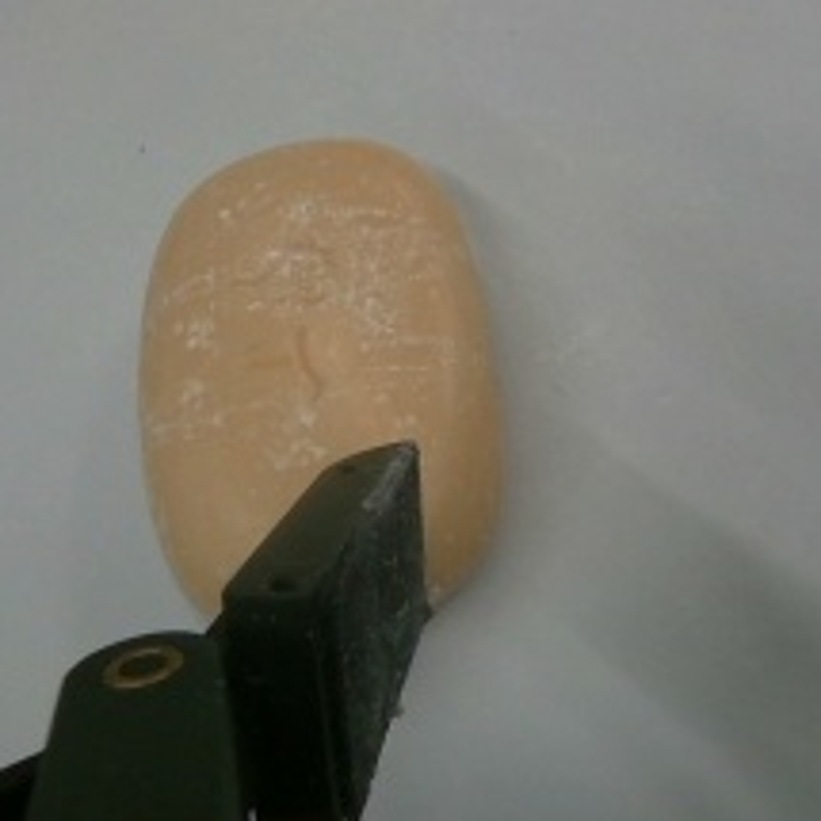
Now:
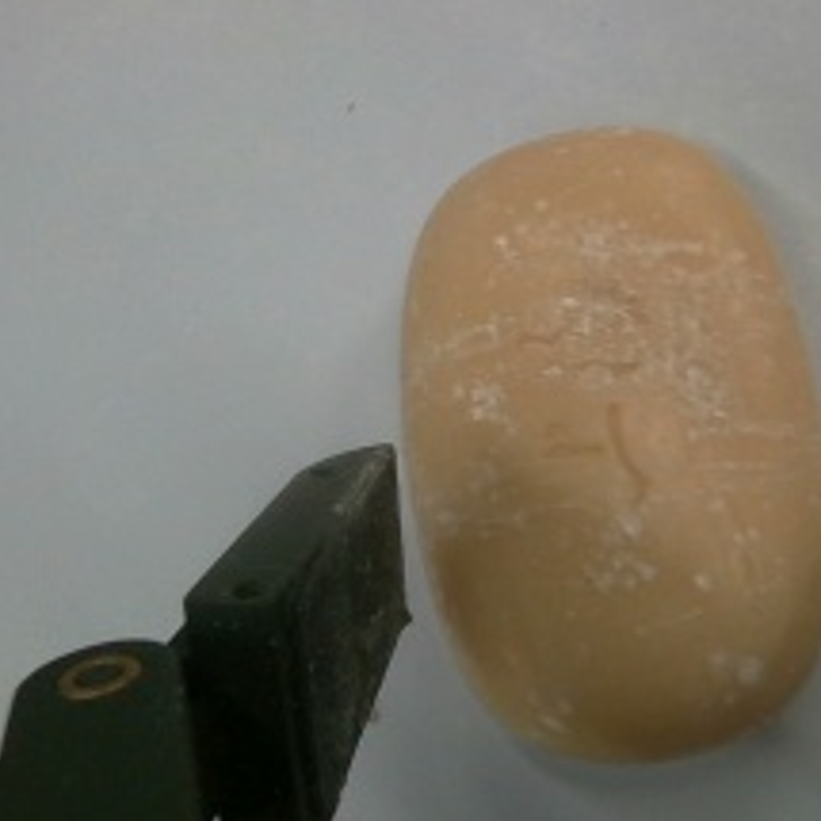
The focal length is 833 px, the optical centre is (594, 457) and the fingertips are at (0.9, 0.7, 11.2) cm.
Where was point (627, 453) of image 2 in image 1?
[309, 362]
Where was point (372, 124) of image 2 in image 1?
[159, 162]
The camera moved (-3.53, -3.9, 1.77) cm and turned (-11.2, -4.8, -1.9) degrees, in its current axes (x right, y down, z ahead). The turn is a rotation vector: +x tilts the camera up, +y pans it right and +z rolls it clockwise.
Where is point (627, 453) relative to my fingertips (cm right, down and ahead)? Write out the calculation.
In image 1: (309, 362)
Lens distortion: small
With the camera's turn undone = (309, 362) rotated by (11.2, 4.8, 1.9) degrees = (381, 187)
Disparity in y = 187 − 453 = -266 px
Pixels from centre = 187 − 457 = -270 px
Depth = (focal length × move down − pixels from centre × move ahead) ÷ disparity = (833 × (-3.9) − (-270) × 1.77) ÷ (-266) = (-3248.7 − (-477.9)) ÷ (-266) = -2770.8 ÷ (-266) = 10.4 cm
Right of the camera = (x − centre x) × depth ÷ focal length = (627 − 594) × 10.4 ÷ 833 = 0.4 cm
Down from the camera = (y − centre y) × depth ÷ focal length = (453 − 457) × 10.4 ÷ 833 = 0.0 cm
Offset = (right, down, depth) − fingertips = (0.4, 0.0, 10.4) − (0.9, 0.7, 11.2) = (-0.5, -0.7, -0.8) cm
If I closed now, would that point be between the fingertips? yes
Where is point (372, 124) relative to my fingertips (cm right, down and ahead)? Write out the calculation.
In image 1: (159, 162)
Lens distortion: small
With the camera's turn undone = (159, 162) rotated by (11.2, 4.8, 1.9) degrees = (221, -35)
Disparity in y = -35 − 124 = -159 px
Pixels from centre = -35 − 457 = -492 px
Depth = (focal length × move down − pixels from centre × move ahead) ÷ disparity = (833 × (-3.9) − (-492) × 1.77) ÷ (-159) = (-3248.7 − (-870.84)) ÷ (-159) = -2377.86 ÷ (-159) = 15.0 cm
Right of the camera = (x − centre x) × depth ÷ focal length = (372 − 594) × 15.0 ÷ 833 = -4.0 cm
Down from the camera = (y − centre y) × depth ÷ focal length = (124 − 457) × 15.0 ÷ 833 = -6.0 cm
Offset = (right, down, depth) − fingertips = (-4.0, -6.0, 15.0) − (0.9, 0.7, 11.2) = (-4.9, -6.7, 3.8) cm
If I closed now, would that point be between the fingertips? no
